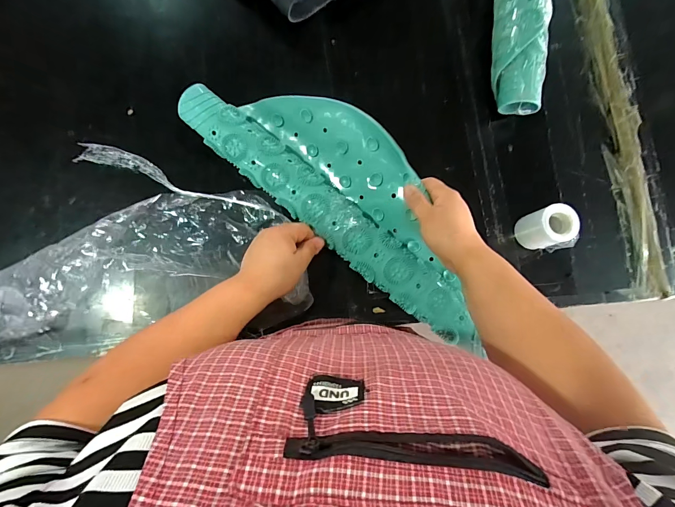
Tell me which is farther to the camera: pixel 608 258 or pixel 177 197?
pixel 608 258

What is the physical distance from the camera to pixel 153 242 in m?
0.468

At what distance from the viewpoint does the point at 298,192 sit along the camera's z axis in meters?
0.453

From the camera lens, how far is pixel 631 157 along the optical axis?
56.7 centimetres

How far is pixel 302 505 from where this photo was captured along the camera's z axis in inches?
5.90

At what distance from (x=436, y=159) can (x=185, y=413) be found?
0.500 metres

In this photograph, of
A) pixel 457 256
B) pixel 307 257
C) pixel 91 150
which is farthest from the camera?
pixel 91 150

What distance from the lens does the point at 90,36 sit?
517 millimetres

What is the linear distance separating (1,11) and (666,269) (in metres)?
1.122

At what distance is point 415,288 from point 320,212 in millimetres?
161

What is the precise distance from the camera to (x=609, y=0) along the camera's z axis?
59.9 cm

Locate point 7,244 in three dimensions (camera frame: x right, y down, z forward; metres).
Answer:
(-0.468, -0.013, 0.479)

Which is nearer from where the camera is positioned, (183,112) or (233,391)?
(233,391)

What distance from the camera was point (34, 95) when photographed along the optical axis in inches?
19.62

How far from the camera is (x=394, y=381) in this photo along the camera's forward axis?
220mm

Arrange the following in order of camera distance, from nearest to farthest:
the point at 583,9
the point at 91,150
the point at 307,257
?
the point at 307,257 → the point at 91,150 → the point at 583,9

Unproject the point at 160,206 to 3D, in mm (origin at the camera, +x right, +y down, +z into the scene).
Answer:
(-253, -67, 484)

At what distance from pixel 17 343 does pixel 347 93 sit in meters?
0.602

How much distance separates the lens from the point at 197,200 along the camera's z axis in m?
0.491

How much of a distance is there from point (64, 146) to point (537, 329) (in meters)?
0.651

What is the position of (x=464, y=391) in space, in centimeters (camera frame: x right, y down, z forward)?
(8.1, 8.9, 21.7)

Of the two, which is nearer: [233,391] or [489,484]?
[489,484]

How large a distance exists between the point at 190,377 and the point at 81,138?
470mm
